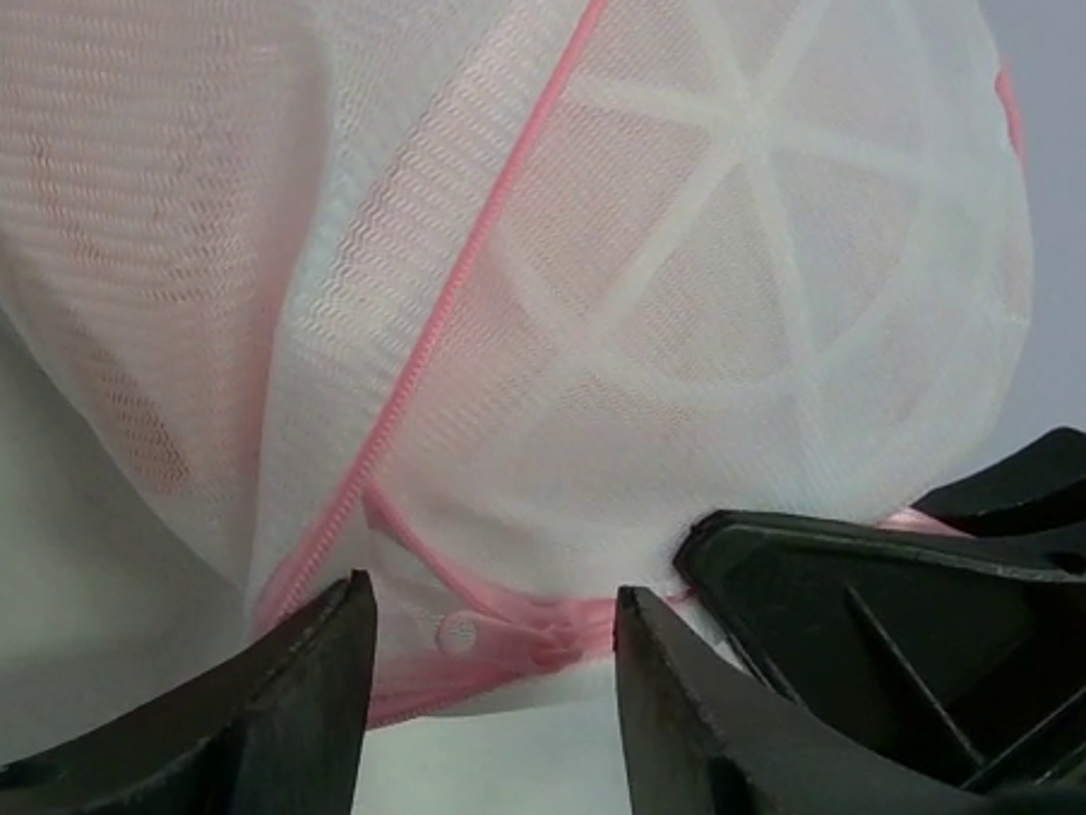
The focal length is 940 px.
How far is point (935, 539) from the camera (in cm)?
18.5
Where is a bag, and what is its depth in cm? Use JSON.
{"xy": [452, 246], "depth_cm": 12.8}
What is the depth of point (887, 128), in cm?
17.0
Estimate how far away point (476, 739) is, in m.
0.28
